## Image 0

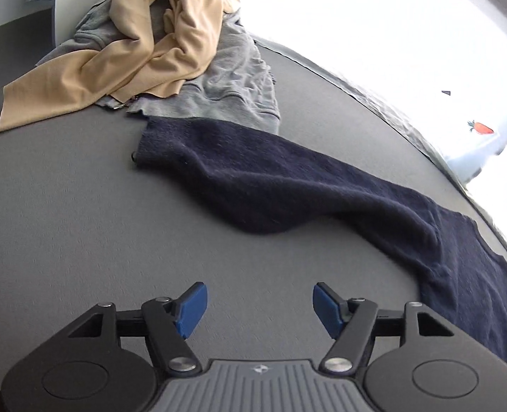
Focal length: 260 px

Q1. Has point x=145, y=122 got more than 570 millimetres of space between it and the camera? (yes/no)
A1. No.

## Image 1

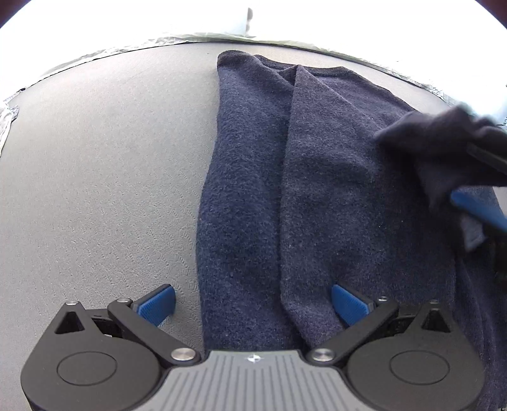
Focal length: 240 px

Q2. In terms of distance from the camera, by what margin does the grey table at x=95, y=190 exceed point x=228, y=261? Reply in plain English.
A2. My estimate is 51 millimetres.

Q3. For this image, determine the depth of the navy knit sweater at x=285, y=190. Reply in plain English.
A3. Looks like 161 millimetres.

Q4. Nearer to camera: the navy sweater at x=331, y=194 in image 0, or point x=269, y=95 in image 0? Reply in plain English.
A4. The navy sweater at x=331, y=194 in image 0 is closer to the camera.

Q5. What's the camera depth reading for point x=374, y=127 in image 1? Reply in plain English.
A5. It's roughly 206 millimetres from the lens.

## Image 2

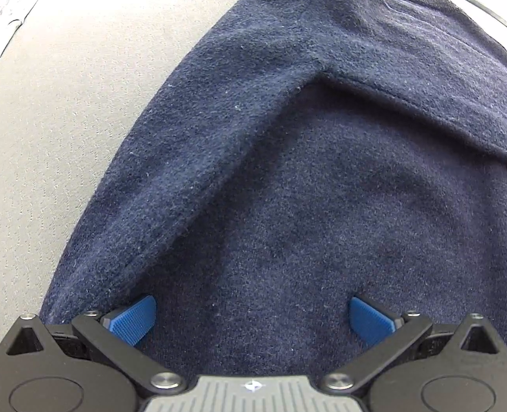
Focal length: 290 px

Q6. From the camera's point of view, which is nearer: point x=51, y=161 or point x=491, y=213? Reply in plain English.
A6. It looks like point x=491, y=213 is nearer.

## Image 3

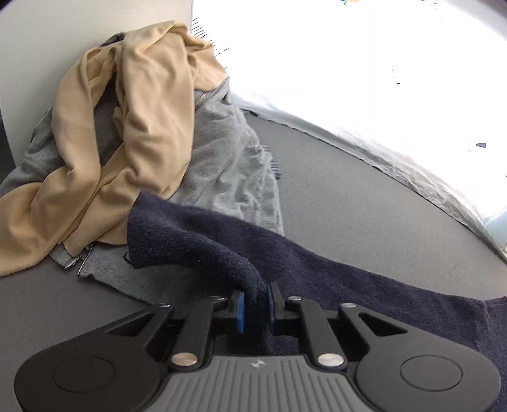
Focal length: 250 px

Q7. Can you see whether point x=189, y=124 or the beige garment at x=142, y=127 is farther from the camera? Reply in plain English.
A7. Point x=189, y=124 is deeper.

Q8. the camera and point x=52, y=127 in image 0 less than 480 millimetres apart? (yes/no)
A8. Yes.

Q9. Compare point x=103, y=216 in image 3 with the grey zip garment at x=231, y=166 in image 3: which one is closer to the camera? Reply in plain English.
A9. I'd say point x=103, y=216 in image 3.

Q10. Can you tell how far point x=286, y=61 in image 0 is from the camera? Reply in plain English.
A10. Depth: 557 millimetres.

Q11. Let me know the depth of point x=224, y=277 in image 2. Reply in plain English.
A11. 134 millimetres from the camera.

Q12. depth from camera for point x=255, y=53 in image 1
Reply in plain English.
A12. Point x=255, y=53 in image 1 sits about 353 millimetres away.

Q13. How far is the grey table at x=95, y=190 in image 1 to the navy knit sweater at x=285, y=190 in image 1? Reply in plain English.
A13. Looks like 172 millimetres.

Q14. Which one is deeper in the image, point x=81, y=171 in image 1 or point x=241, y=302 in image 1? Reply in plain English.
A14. It would be point x=81, y=171 in image 1.

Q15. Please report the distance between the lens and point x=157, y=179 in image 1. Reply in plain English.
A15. I'd say 194 millimetres.

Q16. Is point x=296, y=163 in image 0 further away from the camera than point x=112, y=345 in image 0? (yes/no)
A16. Yes.

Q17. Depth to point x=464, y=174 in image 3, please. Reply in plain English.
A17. About 355 millimetres from the camera.

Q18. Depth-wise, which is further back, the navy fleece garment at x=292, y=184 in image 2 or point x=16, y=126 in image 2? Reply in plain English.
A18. Point x=16, y=126 in image 2 is the more distant one.

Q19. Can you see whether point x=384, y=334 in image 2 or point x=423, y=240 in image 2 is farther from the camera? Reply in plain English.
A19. Looks like point x=423, y=240 in image 2.

